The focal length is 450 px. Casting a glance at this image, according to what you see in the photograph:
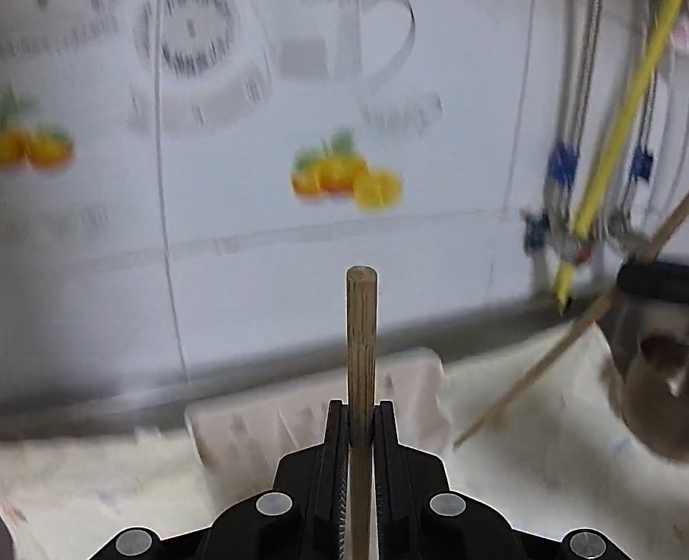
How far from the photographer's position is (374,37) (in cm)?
31.4

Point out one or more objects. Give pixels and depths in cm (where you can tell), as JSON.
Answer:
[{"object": "wooden chopstick", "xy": [362, 332]}, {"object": "pale cloth", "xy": [99, 487], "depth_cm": 31.6}, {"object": "pot", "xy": [673, 406], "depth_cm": 38.6}]

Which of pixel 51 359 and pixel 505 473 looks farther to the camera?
pixel 505 473

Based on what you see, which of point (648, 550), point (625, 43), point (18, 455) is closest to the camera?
point (18, 455)

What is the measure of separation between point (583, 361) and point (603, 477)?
19.5 cm

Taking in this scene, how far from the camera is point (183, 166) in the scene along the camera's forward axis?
0.983ft

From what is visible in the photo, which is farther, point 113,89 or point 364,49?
point 364,49

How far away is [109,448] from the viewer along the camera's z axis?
1.022 feet

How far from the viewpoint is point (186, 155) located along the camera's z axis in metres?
0.297

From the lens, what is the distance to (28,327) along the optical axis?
29.1 cm

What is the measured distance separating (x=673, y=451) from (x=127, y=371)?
58.1 centimetres

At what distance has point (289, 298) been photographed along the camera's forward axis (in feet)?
1.269

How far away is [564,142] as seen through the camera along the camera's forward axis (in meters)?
0.423

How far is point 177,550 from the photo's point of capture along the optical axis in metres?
0.066

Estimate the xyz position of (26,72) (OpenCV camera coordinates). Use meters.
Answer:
(-0.208, -0.137, 0.219)

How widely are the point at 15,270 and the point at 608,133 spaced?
61.4 centimetres

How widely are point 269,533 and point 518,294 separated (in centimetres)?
50.5

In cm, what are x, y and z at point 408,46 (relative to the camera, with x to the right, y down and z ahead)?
(5.0, -18.8, 32.8)
